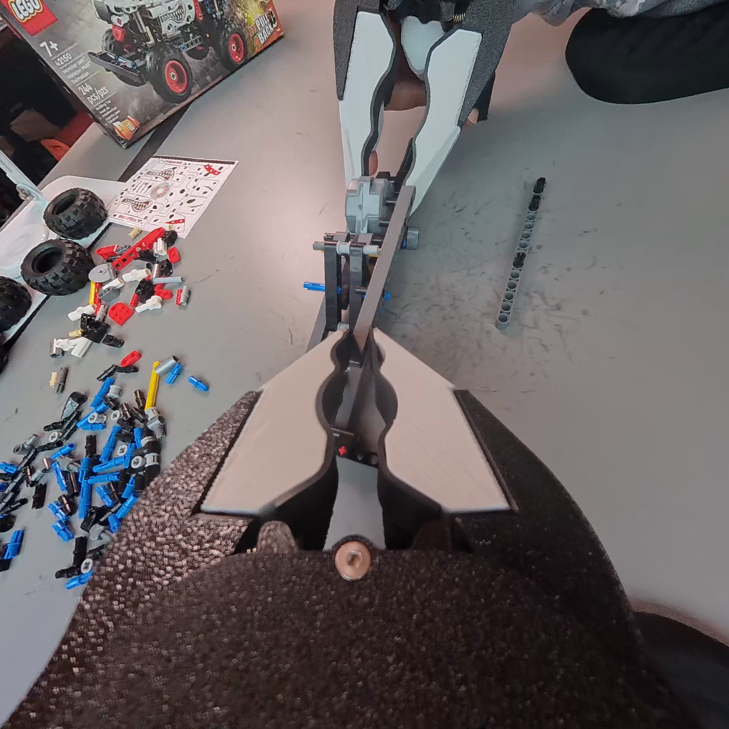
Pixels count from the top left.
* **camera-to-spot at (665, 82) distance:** 21.7 centimeters
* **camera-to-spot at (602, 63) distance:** 23.2 centimeters
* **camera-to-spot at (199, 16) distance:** 35.4 centimeters
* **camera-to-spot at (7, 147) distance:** 156.4 centimeters
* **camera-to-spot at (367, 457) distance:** 16.8 centimeters
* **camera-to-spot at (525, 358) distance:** 17.6 centimeters
